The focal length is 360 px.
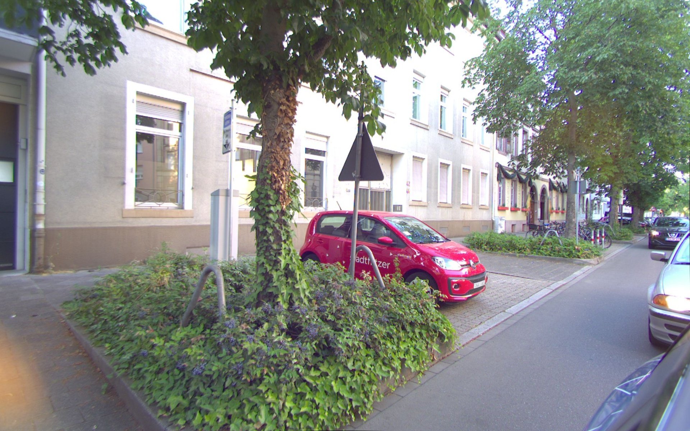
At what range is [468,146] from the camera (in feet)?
64.3

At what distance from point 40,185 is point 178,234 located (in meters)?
2.66

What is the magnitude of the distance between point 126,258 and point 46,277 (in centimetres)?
148

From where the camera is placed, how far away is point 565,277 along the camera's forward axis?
8492 millimetres

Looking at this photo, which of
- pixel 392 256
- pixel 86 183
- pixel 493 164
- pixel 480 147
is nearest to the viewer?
pixel 392 256

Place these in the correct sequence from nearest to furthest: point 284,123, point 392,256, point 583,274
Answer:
1. point 284,123
2. point 392,256
3. point 583,274

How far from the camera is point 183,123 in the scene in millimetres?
8585

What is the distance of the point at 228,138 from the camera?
13.5 metres

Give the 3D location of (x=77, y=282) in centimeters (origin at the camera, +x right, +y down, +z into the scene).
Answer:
(-441, 115, 598)

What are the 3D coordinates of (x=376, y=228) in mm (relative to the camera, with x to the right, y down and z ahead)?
(728, 331, 7175)

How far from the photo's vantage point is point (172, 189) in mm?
8513

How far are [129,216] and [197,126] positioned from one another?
255 cm

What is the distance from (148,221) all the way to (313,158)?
5.40 m

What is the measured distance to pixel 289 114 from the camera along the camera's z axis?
10.8 ft

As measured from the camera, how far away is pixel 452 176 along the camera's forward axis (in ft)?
59.9

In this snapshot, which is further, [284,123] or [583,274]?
[583,274]

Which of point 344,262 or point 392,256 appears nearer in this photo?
point 392,256

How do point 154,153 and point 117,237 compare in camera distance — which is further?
point 154,153

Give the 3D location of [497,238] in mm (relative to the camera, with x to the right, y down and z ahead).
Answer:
(5768, 967, 13090)

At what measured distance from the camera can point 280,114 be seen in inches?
128

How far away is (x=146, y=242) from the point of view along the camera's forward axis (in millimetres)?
7827

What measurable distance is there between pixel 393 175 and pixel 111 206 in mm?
10848

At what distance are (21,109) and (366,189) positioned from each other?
10.4m
